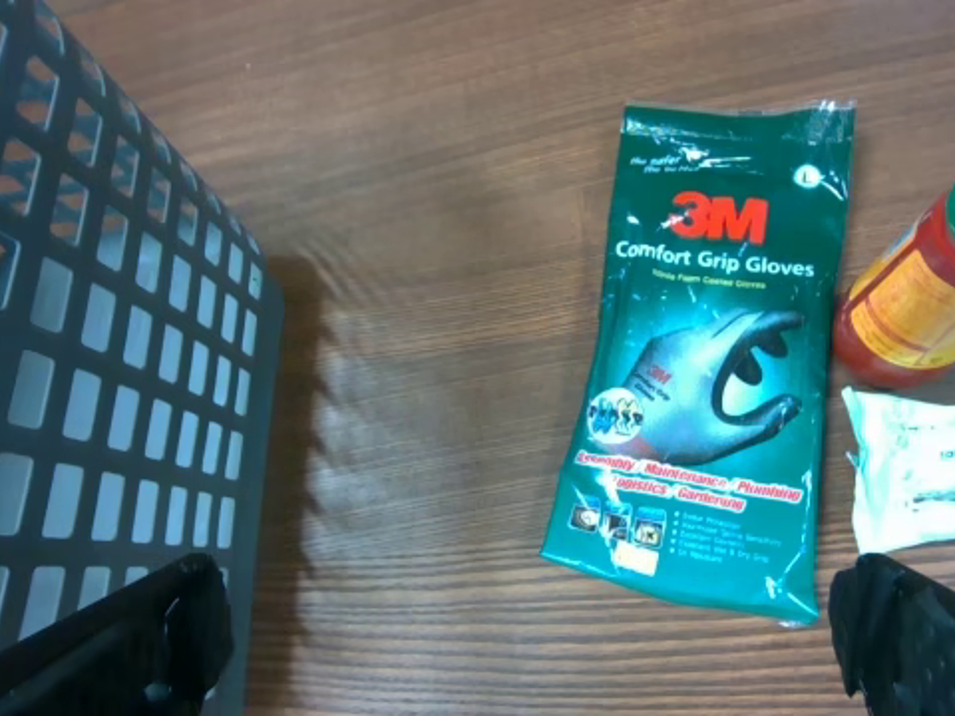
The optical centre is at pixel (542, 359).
Q1. Locate the bottle relative to the gripper fingertips. Express the answer as x, y, z in millimetres on the camera axes x right, y down, z forward.
A1. [159, -58, 168]

